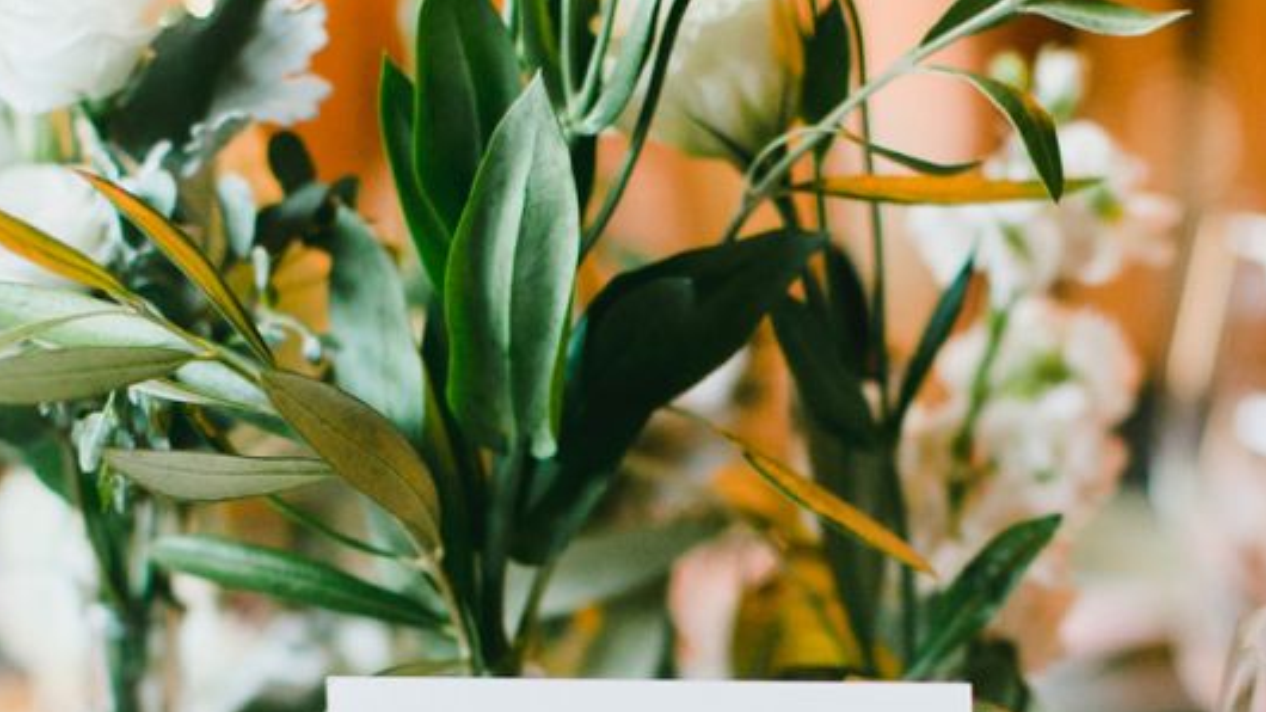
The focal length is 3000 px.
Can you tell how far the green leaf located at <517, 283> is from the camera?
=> 51.1 cm
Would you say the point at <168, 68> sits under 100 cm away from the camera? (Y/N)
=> Y
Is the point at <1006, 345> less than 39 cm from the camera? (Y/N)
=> N
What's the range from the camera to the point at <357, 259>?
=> 53.9 cm
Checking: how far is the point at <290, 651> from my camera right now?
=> 70.7 cm
